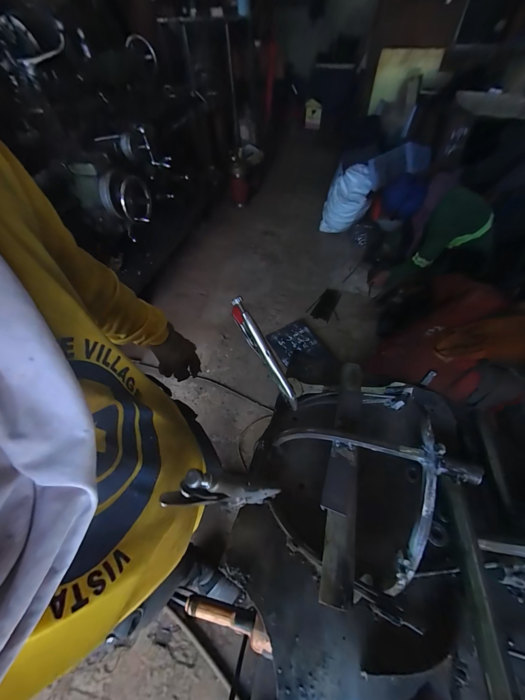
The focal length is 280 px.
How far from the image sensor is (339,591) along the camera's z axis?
10.71 inches

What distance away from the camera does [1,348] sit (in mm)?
131

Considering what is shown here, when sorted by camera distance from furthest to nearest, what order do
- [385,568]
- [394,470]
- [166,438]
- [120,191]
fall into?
[120,191]
[394,470]
[385,568]
[166,438]

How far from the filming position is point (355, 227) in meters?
2.149

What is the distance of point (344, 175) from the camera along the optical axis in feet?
6.956

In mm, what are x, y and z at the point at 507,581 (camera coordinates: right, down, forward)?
(286, 271, 328)

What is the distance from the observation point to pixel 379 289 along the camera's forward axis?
177.3 centimetres

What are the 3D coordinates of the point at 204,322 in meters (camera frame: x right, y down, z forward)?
(-0.346, -0.162, 1.672)

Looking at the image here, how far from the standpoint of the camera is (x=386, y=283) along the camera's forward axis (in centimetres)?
173.7

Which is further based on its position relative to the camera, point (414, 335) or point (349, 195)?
point (349, 195)

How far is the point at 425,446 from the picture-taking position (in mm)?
296

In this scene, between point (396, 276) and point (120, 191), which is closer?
point (120, 191)

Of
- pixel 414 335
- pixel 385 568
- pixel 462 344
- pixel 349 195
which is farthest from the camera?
pixel 349 195

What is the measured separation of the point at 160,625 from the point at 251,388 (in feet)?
3.025

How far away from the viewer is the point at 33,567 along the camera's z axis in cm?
13.3

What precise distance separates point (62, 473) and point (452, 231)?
180.7 cm

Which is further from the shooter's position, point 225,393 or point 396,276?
point 396,276

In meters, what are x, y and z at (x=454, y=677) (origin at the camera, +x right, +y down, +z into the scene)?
(0.188, 0.321, 0.274)

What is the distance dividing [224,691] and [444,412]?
1042 mm

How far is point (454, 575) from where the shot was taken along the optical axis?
32.6cm

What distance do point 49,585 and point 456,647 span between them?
1.270 feet

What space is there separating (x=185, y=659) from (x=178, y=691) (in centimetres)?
6.3

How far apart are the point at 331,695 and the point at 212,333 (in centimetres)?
150.1
